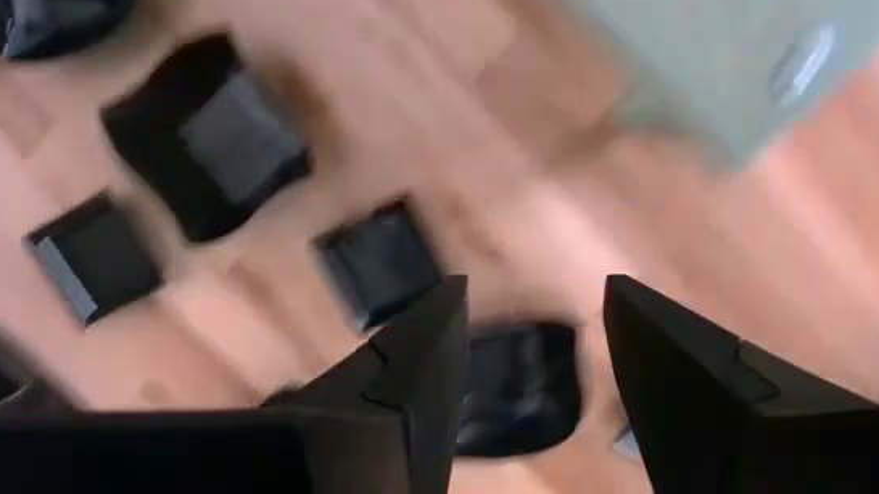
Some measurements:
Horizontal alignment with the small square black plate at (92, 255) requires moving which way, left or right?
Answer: Left
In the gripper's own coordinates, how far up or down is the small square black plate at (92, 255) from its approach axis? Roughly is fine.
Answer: Down: 0.08 metres
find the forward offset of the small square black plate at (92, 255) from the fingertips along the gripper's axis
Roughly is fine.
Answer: 0.17 metres
